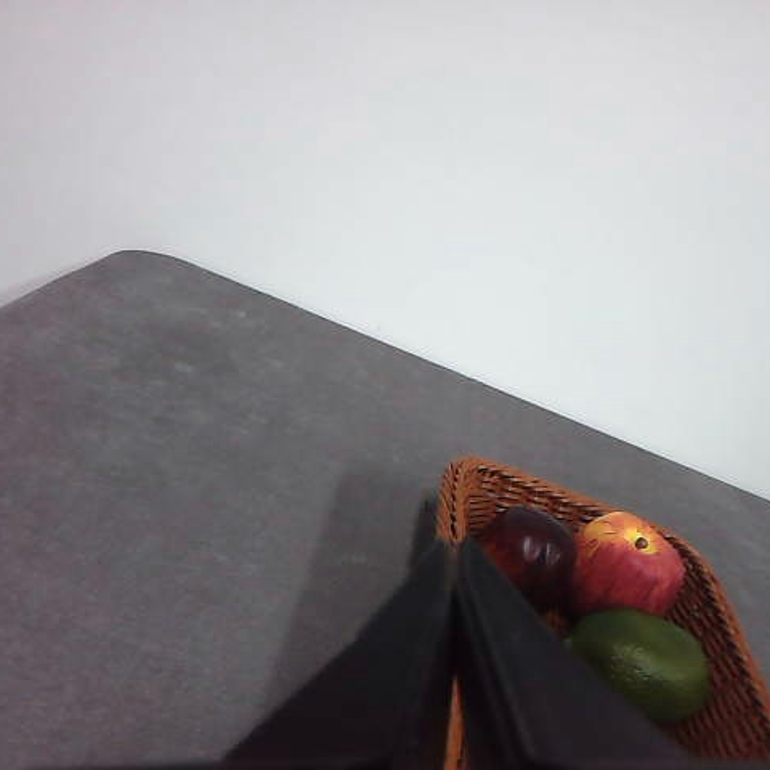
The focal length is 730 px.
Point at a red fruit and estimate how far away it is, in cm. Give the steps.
Pixel: (628, 565)
Edge pixels: (575, 564), (681, 562)
Size in pixels = √((681 - 575)² + (564 - 562)²) = 106 px
True size ≈ 6.4 cm
Distance = focal length · true size / size in pixels = 730 · 6.4 / 106 = 44.1 cm
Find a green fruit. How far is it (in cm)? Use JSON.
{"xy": [645, 656], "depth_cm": 38.9}
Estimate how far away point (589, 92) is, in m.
0.670
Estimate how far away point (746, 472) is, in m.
0.840
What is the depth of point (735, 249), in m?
0.730
